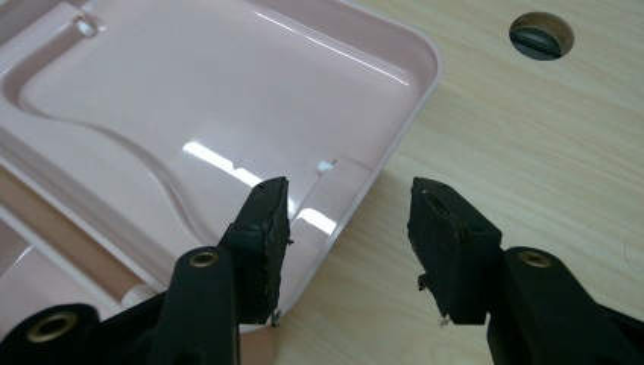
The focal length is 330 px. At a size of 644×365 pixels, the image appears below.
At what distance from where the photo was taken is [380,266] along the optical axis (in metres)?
0.227

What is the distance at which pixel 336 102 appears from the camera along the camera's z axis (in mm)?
172

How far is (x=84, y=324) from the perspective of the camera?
5.4 centimetres

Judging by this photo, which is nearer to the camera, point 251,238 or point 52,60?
point 251,238

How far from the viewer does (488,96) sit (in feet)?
0.853

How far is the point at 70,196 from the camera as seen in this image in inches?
5.40

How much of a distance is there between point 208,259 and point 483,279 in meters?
0.060

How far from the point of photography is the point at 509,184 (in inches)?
9.32

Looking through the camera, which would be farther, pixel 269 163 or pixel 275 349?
pixel 275 349

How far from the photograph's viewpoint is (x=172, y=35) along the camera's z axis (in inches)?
7.64

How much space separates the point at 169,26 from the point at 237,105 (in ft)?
0.243

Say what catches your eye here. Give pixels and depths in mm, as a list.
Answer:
- lid (189, 98): 177 mm

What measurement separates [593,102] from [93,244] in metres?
0.331

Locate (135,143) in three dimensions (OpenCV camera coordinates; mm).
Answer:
(-92, -19, 163)

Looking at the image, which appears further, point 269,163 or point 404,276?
point 404,276

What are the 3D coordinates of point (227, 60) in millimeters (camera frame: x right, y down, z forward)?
(-53, -69, 186)

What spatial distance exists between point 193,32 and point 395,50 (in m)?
0.118

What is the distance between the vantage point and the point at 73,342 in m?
0.051
